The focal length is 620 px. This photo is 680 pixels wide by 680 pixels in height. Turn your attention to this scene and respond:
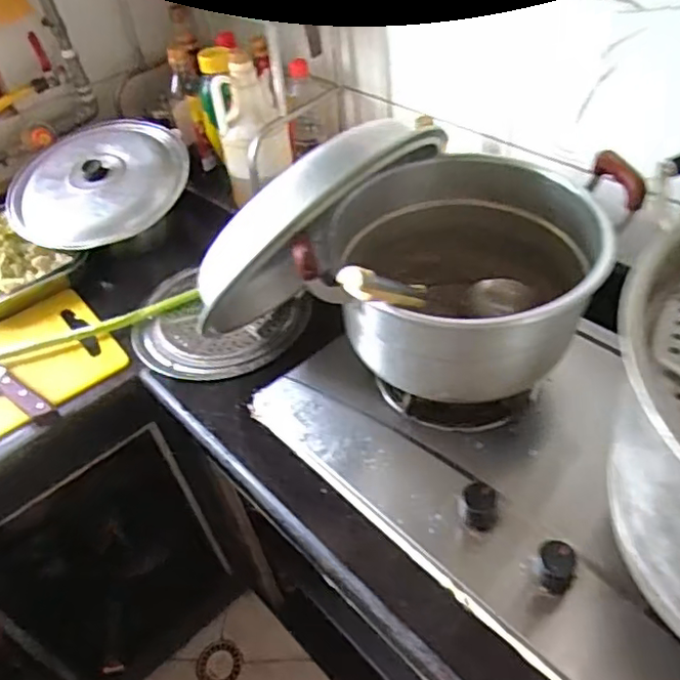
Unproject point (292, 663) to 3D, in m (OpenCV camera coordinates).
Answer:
(-0.101, 0.687, 1.328)

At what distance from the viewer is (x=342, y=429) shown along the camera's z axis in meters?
0.76

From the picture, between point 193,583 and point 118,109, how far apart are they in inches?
39.33

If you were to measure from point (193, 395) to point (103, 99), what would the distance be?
1.998ft

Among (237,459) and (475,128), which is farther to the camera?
(475,128)

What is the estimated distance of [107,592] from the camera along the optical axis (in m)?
1.35

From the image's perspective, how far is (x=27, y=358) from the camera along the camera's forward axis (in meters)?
0.88

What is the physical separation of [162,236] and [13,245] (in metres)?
0.23

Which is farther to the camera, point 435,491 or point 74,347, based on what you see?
point 74,347

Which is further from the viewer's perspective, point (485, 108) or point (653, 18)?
point (485, 108)

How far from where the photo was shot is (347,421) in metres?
0.77

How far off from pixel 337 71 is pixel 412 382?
596 millimetres

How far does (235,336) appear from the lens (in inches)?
34.54

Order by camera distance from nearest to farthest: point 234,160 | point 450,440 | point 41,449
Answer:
point 450,440 → point 41,449 → point 234,160

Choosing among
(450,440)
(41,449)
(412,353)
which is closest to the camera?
(412,353)

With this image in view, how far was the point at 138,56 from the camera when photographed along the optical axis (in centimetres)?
111.2

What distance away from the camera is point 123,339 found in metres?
0.91

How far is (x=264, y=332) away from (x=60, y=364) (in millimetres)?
286

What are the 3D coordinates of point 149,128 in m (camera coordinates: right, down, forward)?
(-0.311, -0.345, 1.018)

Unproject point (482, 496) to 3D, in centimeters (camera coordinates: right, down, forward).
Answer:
(14.5, 15.8, 63.4)

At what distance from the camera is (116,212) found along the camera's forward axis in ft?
3.16

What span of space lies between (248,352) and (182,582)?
0.76 metres

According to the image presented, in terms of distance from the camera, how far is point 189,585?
54.83 inches
